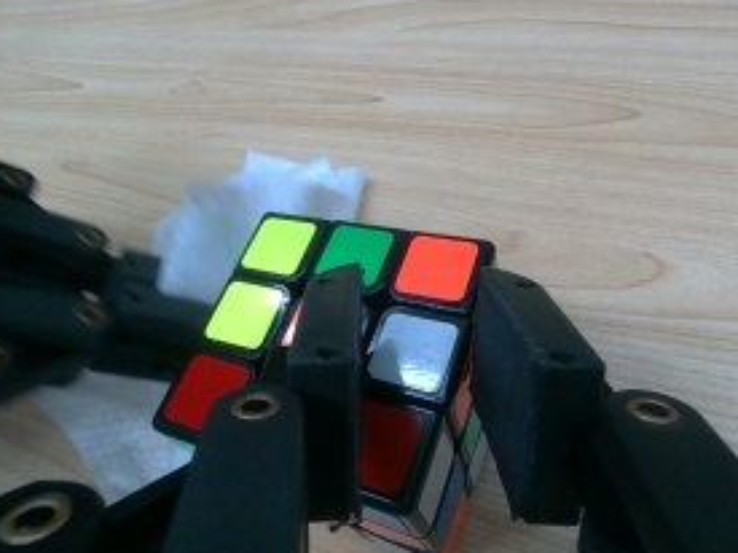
1. Tell me the distance from the camera to the spot at pixel 100,146. (Unit: centimetres) Roughly is fine. Reply in plain English.
Maybe 27 centimetres.
2. Find the distance between the spot at pixel 283,25 and the camera. (Unit: centimetres) Roughly is fine. Reply in plain English.
Approximately 30 centimetres.
3. I need to know which is nearer the camera, the spot at pixel 377,280 or the spot at pixel 221,68. Reply in plain English.
The spot at pixel 377,280 is closer.
4. Estimate the camera's range to the spot at pixel 717,414. (Unit: centimetres) Roughly is fine. Reply in plain English.
It's 14 centimetres away.
